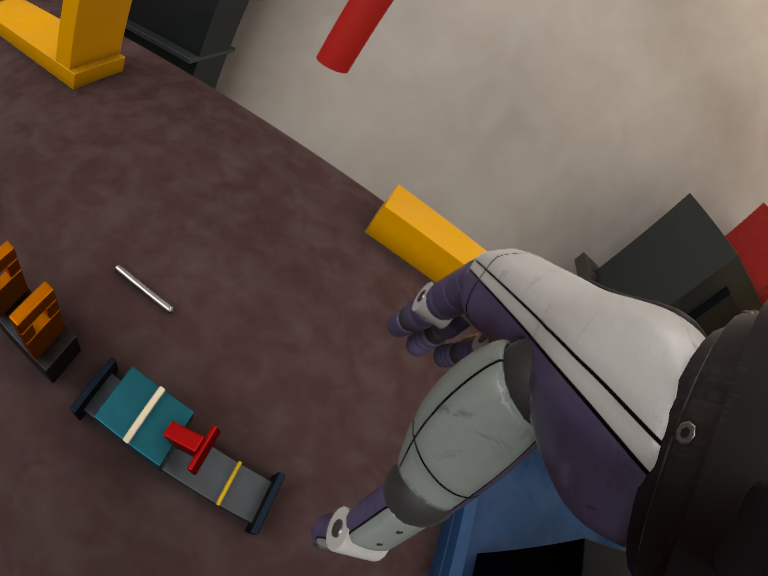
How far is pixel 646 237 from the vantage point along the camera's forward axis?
1437mm

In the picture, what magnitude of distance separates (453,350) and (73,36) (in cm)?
76.5

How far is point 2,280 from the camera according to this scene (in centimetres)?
22.4

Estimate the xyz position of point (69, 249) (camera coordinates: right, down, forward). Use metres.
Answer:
(-0.383, -0.047, 0.346)

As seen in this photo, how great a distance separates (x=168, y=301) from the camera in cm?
39.4

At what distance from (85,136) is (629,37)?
195.2cm

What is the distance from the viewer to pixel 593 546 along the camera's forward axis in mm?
276

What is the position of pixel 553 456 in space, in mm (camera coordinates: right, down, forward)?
(32, 32, 62)

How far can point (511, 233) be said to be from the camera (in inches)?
79.42

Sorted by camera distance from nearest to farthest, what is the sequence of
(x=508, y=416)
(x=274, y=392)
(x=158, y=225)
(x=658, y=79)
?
(x=508, y=416) < (x=274, y=392) < (x=158, y=225) < (x=658, y=79)

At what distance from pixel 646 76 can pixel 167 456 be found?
80.54 inches

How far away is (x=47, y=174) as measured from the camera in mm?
367

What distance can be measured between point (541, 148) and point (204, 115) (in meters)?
1.581

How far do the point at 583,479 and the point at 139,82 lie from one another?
85.5 cm

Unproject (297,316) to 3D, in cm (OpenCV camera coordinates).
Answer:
(-11.3, 3.7, 48.5)

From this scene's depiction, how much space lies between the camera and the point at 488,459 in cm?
7.7

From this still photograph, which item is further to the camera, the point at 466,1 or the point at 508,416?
the point at 466,1

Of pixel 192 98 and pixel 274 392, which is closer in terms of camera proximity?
pixel 274 392

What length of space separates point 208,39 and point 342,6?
2.162 feet

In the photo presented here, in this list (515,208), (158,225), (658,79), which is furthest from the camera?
(515,208)

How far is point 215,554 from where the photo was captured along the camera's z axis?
270 millimetres

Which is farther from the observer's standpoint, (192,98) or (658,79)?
(658,79)

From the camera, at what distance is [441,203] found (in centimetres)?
203.3
